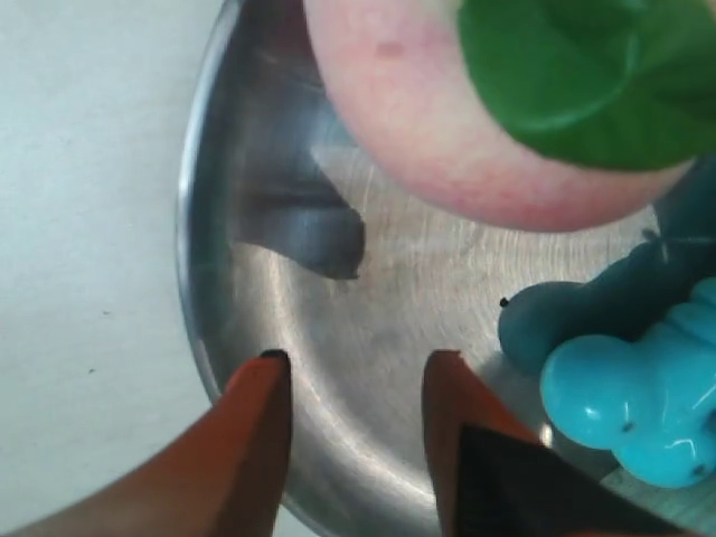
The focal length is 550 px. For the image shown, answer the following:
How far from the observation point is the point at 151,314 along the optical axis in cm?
15.1

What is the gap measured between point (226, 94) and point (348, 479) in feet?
0.373

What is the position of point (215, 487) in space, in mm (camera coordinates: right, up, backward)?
(-17, -30, -68)

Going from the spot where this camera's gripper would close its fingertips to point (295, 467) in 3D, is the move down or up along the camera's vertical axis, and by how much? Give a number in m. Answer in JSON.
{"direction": "down", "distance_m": 0.030}

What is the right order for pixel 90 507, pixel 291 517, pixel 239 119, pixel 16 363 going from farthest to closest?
pixel 291 517, pixel 16 363, pixel 239 119, pixel 90 507

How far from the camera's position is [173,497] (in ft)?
0.215

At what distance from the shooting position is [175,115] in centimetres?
13.1

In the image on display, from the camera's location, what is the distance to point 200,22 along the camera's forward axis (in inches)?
4.86

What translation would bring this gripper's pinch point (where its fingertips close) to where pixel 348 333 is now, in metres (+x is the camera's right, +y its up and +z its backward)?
(-0.004, 0.007, -0.034)

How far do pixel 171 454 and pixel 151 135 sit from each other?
8.2cm

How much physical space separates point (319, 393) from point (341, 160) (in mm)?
67

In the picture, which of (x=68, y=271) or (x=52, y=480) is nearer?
(x=68, y=271)

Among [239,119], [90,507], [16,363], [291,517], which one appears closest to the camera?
[90,507]

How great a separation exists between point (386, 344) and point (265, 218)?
0.050 m

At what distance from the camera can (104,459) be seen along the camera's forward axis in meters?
0.169

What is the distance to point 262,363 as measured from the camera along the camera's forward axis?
4.20 inches

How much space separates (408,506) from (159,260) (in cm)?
10.4

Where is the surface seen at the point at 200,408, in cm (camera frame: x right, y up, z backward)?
(-4.6, -4.9, -16.6)

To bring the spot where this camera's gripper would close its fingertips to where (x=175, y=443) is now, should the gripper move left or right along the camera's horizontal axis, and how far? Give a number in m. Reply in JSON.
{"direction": "left", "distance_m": 0.028}

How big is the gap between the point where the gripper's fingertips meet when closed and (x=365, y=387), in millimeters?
41

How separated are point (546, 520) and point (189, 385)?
122mm

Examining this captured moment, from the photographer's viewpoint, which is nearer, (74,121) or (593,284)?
(74,121)

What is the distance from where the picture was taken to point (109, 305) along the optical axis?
0.149 meters

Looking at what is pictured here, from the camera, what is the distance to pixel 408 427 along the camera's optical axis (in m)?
0.165

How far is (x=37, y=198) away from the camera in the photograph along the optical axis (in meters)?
0.135

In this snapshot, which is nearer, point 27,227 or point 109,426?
point 27,227

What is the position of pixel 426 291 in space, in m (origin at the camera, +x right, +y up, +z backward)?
(0.020, -0.013, -0.152)
